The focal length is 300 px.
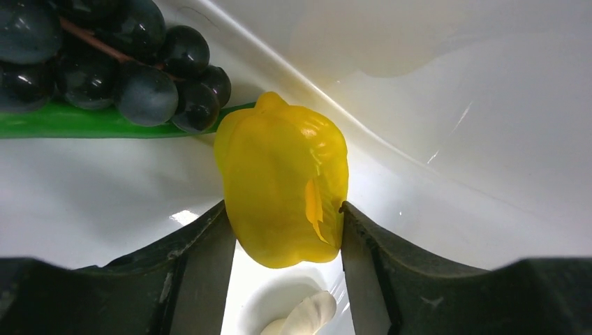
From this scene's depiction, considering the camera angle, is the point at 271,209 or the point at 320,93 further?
the point at 320,93

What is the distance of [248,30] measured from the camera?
0.130 meters

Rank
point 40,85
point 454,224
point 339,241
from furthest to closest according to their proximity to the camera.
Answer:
point 454,224 → point 339,241 → point 40,85

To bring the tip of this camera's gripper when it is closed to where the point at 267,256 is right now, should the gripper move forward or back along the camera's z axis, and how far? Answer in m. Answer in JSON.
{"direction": "back", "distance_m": 0.023}

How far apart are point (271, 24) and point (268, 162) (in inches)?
2.60

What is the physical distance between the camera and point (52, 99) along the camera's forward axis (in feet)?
0.318

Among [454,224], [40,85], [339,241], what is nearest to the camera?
[40,85]

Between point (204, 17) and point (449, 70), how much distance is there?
16.9 centimetres

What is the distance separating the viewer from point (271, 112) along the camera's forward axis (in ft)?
0.375

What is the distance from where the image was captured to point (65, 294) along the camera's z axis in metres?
0.042

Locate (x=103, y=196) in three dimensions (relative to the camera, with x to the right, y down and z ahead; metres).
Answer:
(-0.080, 0.011, 0.127)

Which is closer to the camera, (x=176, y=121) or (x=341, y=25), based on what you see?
(x=176, y=121)

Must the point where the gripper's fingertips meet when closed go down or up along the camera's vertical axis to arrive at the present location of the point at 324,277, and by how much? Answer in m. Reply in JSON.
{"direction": "down", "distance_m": 0.060}

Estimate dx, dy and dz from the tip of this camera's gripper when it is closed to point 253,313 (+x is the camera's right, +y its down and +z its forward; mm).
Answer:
(-22, 75, 47)

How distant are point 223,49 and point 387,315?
112mm

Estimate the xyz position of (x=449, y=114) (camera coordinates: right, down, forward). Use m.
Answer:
(0.115, -0.041, 0.217)

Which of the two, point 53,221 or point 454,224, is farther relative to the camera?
point 454,224

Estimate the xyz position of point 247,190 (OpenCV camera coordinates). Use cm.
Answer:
(-1.7, 0.8, 11.7)

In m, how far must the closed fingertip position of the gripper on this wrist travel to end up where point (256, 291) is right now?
0.074

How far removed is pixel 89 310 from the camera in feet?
0.155

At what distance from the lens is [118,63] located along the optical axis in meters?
0.091

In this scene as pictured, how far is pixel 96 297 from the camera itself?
0.048 m

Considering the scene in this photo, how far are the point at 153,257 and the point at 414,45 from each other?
18.7 cm

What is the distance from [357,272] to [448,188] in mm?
147

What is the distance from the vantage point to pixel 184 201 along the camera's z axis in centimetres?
14.6

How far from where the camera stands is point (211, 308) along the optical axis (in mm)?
105

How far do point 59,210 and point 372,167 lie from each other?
0.557 ft
